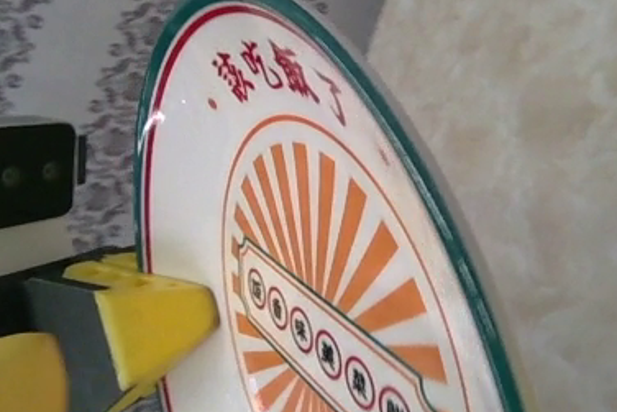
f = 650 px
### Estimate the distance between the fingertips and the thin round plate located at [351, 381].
About 0.068 metres.

